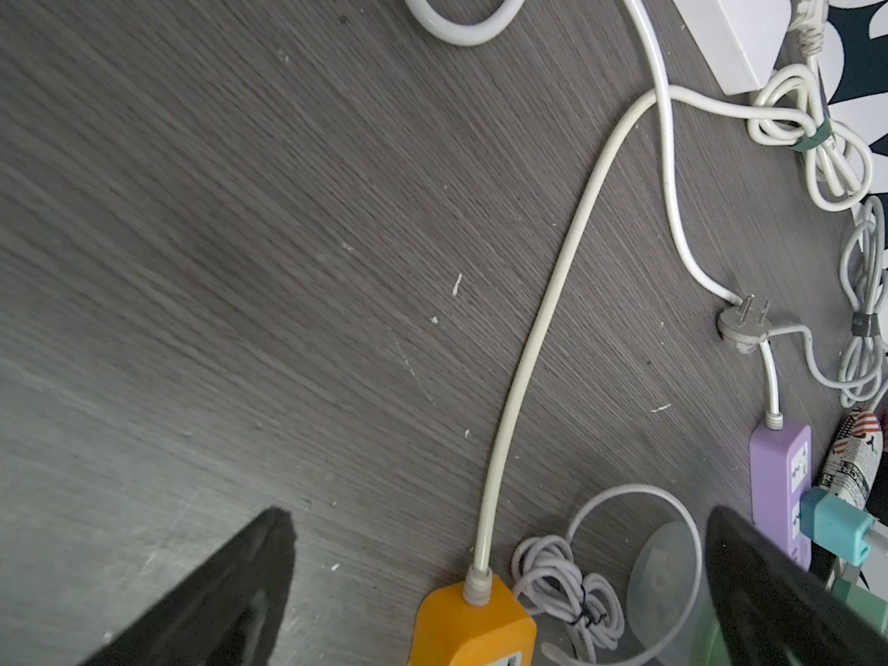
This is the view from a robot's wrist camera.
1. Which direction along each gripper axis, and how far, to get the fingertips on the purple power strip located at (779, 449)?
247 mm right; 186 mm down; 205 mm forward
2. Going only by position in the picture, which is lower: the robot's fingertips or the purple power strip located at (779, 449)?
the robot's fingertips
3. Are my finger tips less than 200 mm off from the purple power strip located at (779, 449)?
no
